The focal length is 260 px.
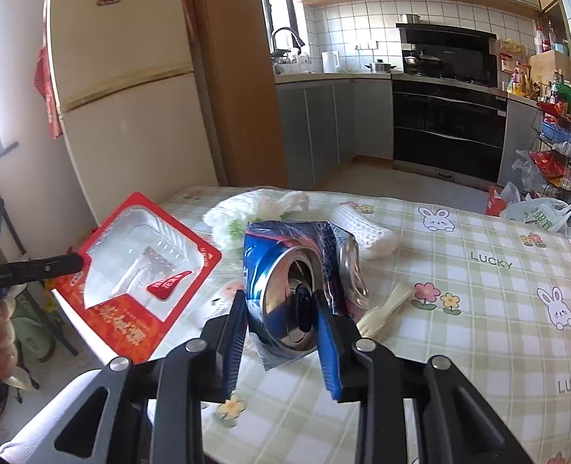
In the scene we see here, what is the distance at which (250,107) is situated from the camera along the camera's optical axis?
900mm

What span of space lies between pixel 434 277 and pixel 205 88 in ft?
2.92

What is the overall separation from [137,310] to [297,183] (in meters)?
1.34

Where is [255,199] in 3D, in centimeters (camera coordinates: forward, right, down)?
(38.7, -4.6, -5.0)

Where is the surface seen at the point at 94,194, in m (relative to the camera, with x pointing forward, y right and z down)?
(0.578, -0.551, -0.110)

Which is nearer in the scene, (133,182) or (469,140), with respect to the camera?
(133,182)

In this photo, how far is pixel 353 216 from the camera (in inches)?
16.12

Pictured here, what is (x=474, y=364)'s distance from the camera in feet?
0.69

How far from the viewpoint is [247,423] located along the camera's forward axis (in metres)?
0.21

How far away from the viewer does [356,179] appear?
5.996 feet

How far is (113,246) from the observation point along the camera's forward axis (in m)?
0.21

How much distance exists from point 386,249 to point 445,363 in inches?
12.95

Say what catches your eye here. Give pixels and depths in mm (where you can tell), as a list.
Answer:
- crushed blue can (300, 285): 118 mm
- pale wrapper (383, 310): 302 mm
- table (486, 343): 228 mm
- grey seat (56, 405)

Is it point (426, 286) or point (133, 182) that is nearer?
point (426, 286)

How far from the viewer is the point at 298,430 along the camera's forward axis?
197mm

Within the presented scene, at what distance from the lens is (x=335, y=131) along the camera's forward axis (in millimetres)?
1677

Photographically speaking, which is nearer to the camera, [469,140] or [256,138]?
[256,138]

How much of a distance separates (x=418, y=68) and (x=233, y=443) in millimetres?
2270
